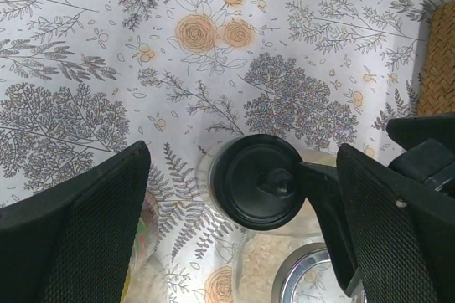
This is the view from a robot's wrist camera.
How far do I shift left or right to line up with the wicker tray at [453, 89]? It's 19.7 centimeters right.
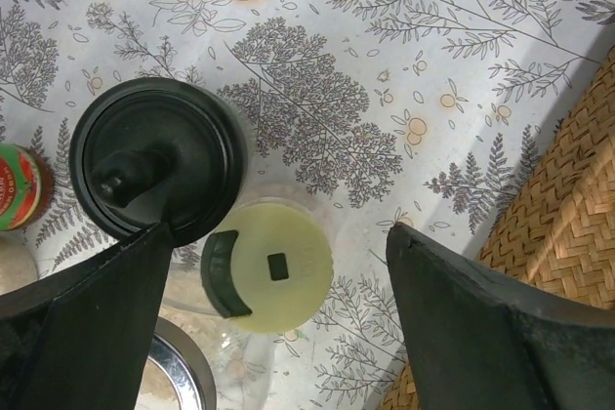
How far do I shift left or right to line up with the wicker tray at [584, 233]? It's 17.8 centimeters right.
